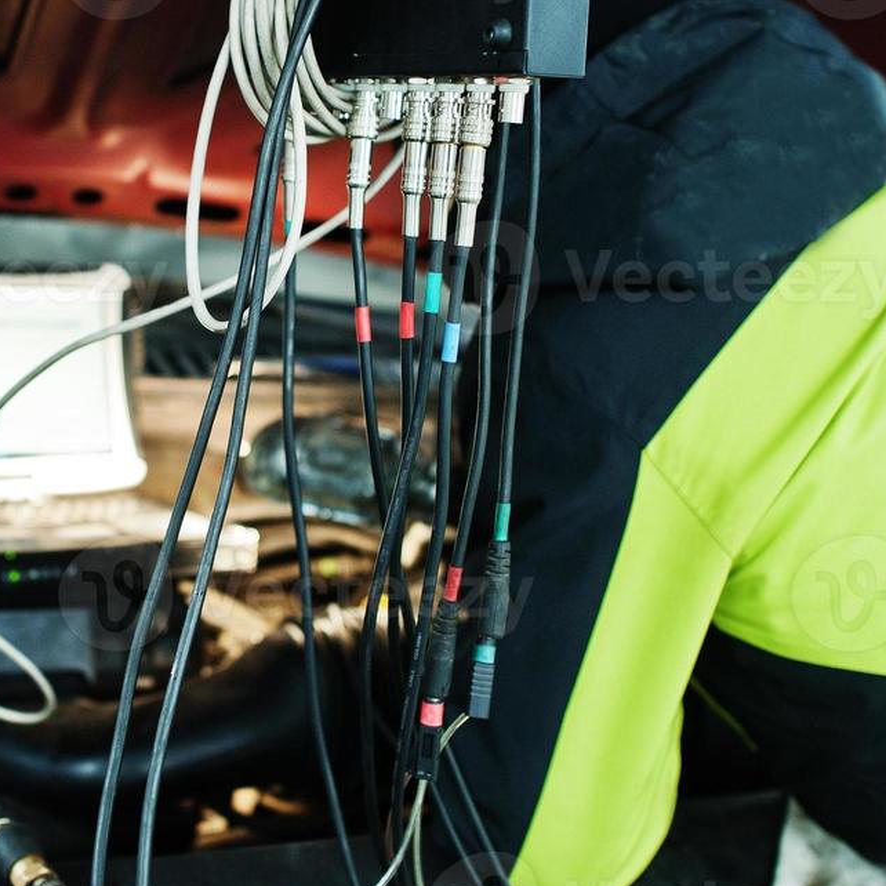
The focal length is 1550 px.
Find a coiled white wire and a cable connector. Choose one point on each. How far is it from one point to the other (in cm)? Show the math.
Coiled white wire: pixel (271, 24), depth ≈ 63.9 cm
Cable connector: pixel (438, 676), depth ≈ 63.6 cm
Offset in the image plane ≈ 27.7 cm
Depth offset = 63.9 − 63.6 = 0.3 cm
Total distance = √(offset in the image plane² + depth offset²) = √(27.7² + 0.3²) = 27.7 cm
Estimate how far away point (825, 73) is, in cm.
66.6
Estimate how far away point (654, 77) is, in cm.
69.1
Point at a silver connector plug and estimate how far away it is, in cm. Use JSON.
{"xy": [474, 155], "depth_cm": 59.5}
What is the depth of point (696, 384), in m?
0.638
